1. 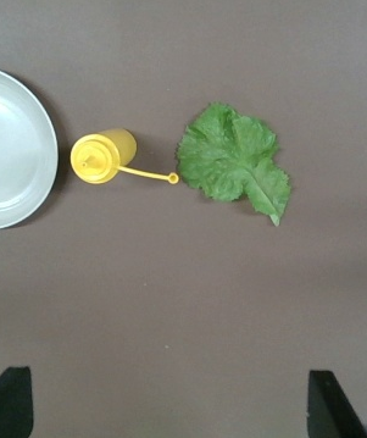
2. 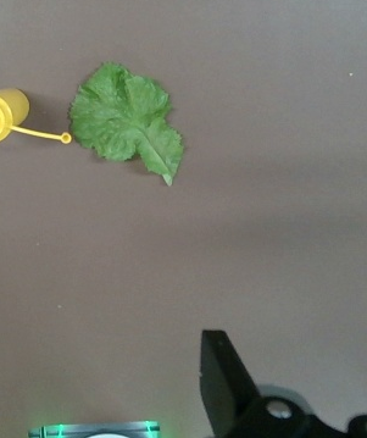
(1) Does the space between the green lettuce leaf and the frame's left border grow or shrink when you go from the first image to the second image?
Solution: Shrink.
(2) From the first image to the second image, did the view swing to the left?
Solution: No.
